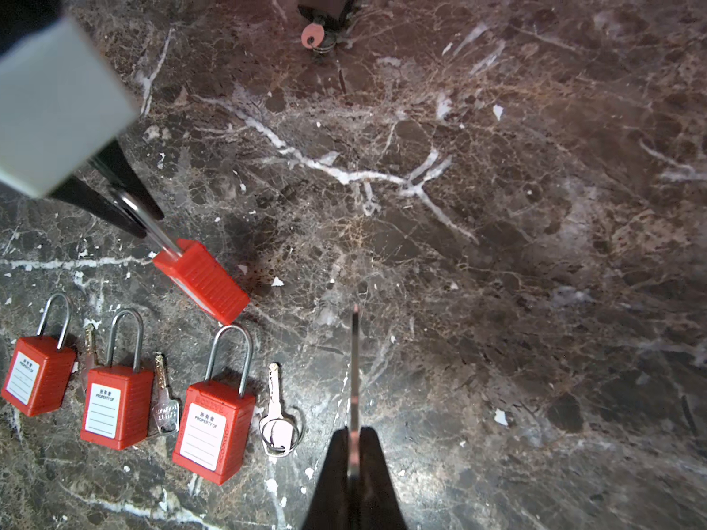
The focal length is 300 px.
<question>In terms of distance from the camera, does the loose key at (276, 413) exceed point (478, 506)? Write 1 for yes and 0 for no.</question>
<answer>1</answer>
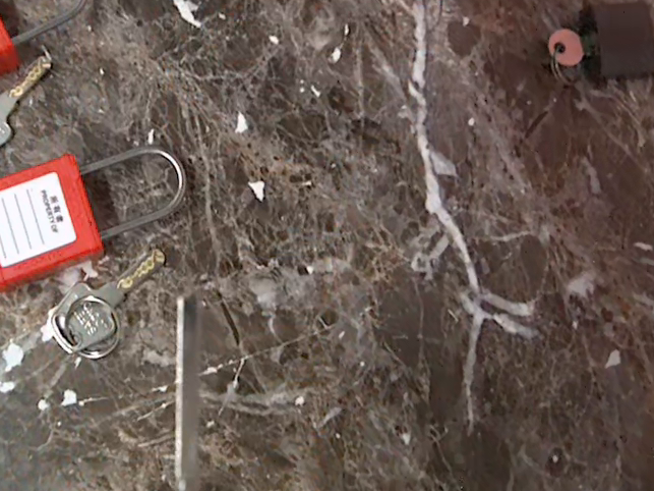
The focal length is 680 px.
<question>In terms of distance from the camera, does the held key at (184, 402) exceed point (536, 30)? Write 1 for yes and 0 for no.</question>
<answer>0</answer>
